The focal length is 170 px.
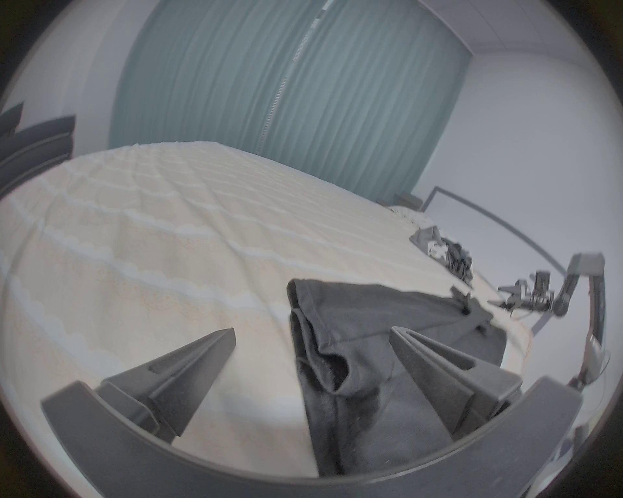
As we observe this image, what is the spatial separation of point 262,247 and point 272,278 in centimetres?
5.3

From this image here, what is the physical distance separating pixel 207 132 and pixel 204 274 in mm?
1594

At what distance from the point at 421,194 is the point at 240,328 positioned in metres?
2.120

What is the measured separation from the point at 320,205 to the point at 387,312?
15.30 inches

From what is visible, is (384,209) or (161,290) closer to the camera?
(161,290)

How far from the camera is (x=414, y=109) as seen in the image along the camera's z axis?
3.869 feet

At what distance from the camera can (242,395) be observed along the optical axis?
7.7 centimetres

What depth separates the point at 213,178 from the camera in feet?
1.133

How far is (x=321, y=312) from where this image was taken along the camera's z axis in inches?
5.82

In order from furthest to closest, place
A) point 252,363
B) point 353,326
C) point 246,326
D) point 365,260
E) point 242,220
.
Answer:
point 365,260
point 242,220
point 353,326
point 246,326
point 252,363

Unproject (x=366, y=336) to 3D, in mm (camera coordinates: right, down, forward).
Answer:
(54, 84, 147)

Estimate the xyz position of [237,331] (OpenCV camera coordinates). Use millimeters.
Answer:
(-54, 61, 110)

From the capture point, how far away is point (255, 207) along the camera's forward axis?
30.1cm

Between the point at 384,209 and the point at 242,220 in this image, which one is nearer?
the point at 242,220

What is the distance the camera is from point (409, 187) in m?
1.684

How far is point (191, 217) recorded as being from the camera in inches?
7.35

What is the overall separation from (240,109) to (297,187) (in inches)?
45.15

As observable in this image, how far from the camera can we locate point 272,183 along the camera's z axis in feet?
1.617

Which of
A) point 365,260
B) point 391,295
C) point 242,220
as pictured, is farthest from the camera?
point 365,260

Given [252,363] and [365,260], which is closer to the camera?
[252,363]

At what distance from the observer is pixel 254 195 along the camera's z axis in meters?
0.348

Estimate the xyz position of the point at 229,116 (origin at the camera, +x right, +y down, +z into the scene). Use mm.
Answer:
(-663, -1084, 1069)

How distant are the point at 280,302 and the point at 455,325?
32.0 centimetres
